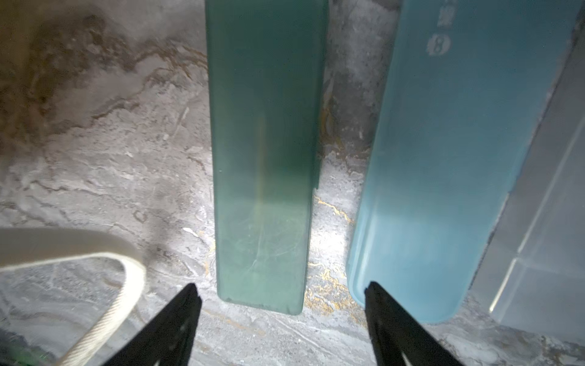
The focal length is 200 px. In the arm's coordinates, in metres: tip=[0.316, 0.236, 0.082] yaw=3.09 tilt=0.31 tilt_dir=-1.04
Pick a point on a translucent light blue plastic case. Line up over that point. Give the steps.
Translucent light blue plastic case: at (443, 159)
Spot straight below the gripper: (298, 243)
Offset right in the image ≈ 0.084 m
Offset up in the image ≈ 0.056 m
Image right, in the arm's axes = (cos(yaw), sin(yaw)) = (cos(3.09), sin(3.09)) = (-0.999, 0.052)
Image up, in the arm's axes = (-sin(yaw), cos(yaw)) = (-0.052, -0.999)
Move = offset right × image right + offset up × image up = 0.084 × (-0.999, 0.052) + 0.056 × (-0.052, -0.999) = (-0.087, -0.052) m
Target = tip + move = (0.316, 0.236) + (-0.087, -0.052) = (0.229, 0.184) m
Length of the move = √((-0.087)² + (-0.052)²) = 0.101 m
Lined up to begin with (within 0.02 m)? 0.101 ≥ 0.02, so no
